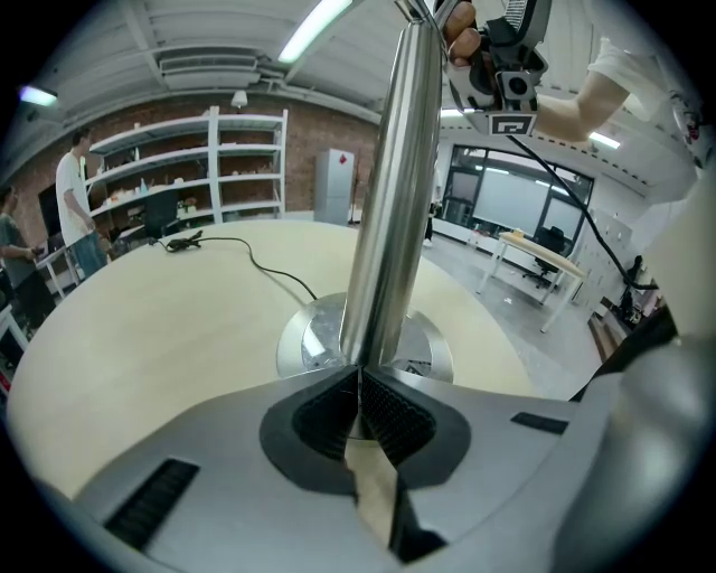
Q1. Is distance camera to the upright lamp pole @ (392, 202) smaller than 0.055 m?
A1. no

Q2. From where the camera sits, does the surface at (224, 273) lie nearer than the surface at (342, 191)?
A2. yes

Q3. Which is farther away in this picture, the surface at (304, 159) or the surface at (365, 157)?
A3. the surface at (365, 157)

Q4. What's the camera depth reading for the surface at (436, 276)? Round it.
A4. about 0.3 m

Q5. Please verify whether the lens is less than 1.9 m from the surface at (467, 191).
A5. no

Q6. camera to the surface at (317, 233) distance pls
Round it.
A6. about 0.5 m

